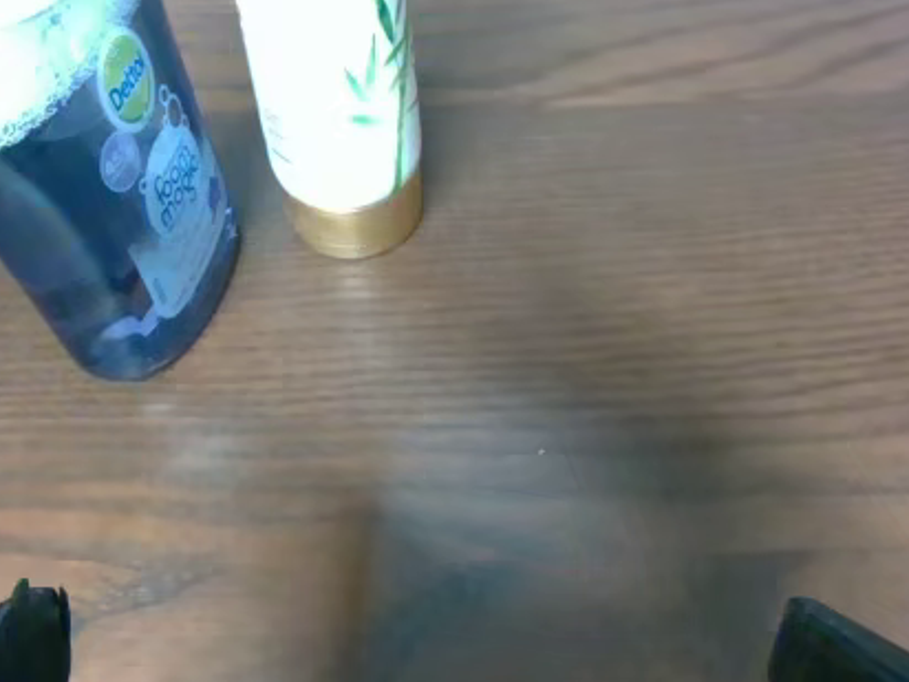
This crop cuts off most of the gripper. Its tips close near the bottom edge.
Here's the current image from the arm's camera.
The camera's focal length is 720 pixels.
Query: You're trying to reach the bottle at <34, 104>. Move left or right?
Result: Left.
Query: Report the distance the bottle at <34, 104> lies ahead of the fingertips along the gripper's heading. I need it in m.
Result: 0.090 m.
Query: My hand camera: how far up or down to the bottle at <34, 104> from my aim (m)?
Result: Up by 0.064 m.
